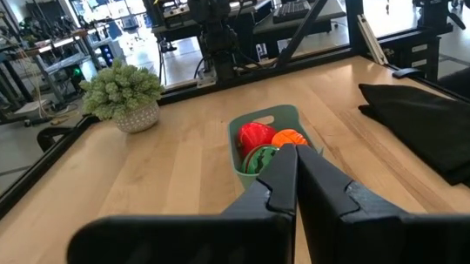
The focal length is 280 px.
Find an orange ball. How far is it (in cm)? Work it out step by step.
Pixel: (288, 136)
Endpoints: (272, 139), (302, 136)
Apparent size = sqrt((302 - 272)^2 + (139 - 136)^2) = 30 px
Physical size: about 3.9 cm
Depth = focal length * physical size / apparent size = 280 * 3.9 / 30 = 36.4 cm
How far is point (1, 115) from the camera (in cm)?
336.5
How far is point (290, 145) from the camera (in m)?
0.105
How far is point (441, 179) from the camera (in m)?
0.310
